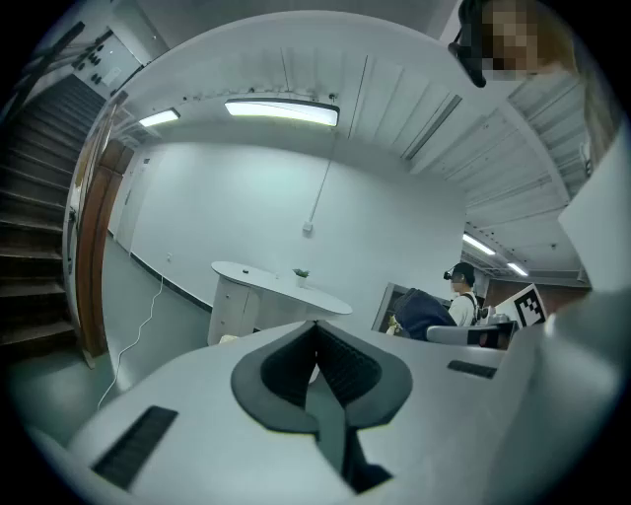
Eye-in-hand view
Query: Say whether the spot at column 185, row 169 is located less than 0.9m from the camera that shot this.
Result: no
Query: Say whether the spot at column 249, row 190 is located less than 2.5m from the camera that shot this.
Result: yes
Query: Say whether the spot at column 353, row 129 is located less than 0.9m from the camera that shot this.
Result: no
Query: Say whether the spot at column 208, row 292 is located less than 1m from the camera that shot this.
Result: no
